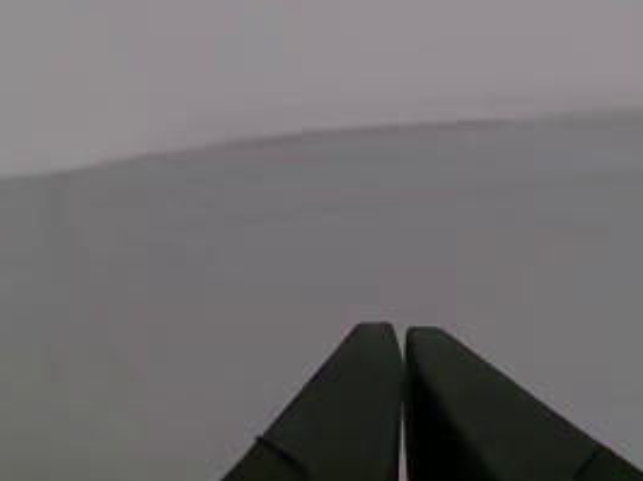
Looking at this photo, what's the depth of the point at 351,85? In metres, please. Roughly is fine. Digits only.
0.52
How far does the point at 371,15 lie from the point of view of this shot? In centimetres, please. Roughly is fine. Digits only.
50
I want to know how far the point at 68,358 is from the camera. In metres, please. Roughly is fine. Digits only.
0.44
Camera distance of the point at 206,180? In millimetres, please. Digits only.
531
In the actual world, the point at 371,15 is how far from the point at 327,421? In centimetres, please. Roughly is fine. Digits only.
44
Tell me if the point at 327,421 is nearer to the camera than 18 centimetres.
yes
